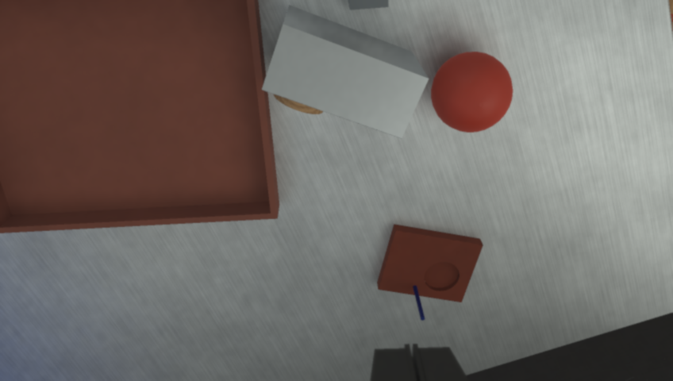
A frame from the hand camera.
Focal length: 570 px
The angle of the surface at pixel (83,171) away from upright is 90 degrees.
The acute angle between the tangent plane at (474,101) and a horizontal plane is 10 degrees.
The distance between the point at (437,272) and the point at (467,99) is 21.2 centimeters.
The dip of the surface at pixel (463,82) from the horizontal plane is 39 degrees.
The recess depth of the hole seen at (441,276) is 0.6 centimeters.
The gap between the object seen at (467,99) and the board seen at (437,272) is 12.2 centimeters.
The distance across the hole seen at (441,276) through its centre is 3.6 centimeters.
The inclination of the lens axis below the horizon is 63 degrees.
